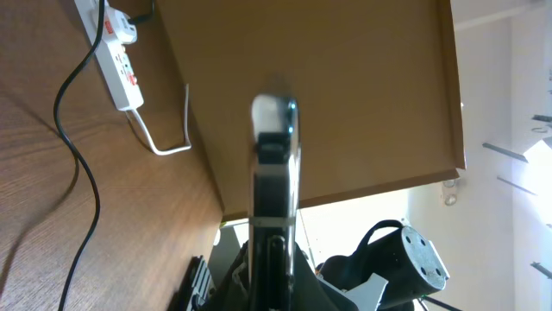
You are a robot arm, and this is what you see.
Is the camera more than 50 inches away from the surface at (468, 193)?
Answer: yes
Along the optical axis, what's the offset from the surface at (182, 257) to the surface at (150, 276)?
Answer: -4.7 inches
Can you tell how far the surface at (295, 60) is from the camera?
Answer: 31.8 inches
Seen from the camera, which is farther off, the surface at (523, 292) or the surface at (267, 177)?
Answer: the surface at (523, 292)
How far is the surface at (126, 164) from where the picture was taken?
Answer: 17.8 inches
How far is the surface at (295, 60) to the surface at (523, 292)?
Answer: 135.6 inches
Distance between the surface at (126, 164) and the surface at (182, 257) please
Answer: 8.9 inches
